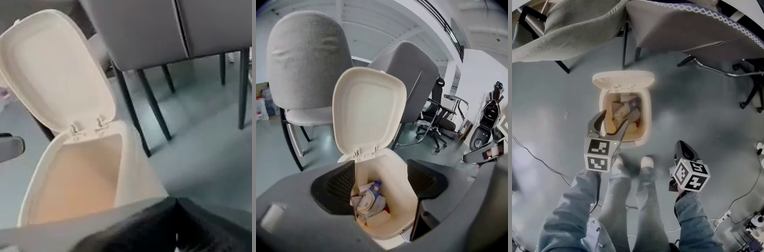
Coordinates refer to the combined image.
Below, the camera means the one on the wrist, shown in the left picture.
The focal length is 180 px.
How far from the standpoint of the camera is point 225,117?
2.350 ft

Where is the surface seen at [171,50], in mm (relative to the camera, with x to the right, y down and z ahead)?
(100, -178, 380)

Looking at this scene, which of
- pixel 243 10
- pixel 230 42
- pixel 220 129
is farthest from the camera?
pixel 220 129

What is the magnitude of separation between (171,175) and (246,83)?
44.6 cm

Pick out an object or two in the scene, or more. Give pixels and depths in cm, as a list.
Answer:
- bin [78, 176]: 44.5 cm

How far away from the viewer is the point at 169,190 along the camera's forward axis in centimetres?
62.7

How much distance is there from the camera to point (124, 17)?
1.052 ft

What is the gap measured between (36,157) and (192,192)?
1.01 meters

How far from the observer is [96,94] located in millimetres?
327

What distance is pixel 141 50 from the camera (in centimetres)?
39.4

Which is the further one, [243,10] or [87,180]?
[87,180]

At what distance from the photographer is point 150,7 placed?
29.3cm

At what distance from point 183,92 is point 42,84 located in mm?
794

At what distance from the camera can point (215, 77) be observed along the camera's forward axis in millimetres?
929

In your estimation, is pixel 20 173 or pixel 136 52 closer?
pixel 136 52

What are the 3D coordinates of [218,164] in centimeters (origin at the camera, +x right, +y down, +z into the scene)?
(34.4, 15.3, 60.0)

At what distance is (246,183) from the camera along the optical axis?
503 mm

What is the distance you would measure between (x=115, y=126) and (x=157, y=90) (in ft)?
2.54
